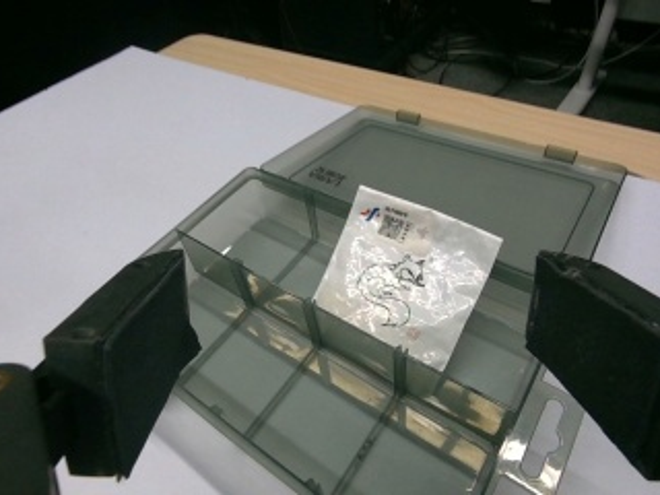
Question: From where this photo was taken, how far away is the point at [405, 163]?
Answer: 314 millimeters.

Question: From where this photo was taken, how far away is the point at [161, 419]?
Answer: 218 millimeters.

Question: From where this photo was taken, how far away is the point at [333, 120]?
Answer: 387 millimeters.

